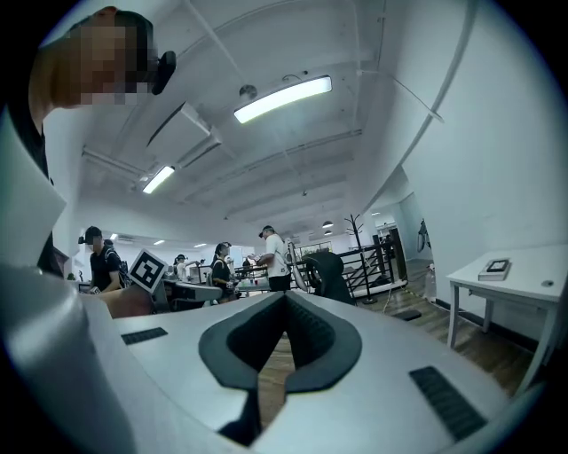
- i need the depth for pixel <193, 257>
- 4.4 m
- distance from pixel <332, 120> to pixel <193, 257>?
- 6.0 m
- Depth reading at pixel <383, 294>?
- 2.2 m
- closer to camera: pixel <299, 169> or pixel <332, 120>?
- pixel <332, 120>
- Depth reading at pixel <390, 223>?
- 4.4 m
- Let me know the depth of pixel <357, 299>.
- 2.4 m
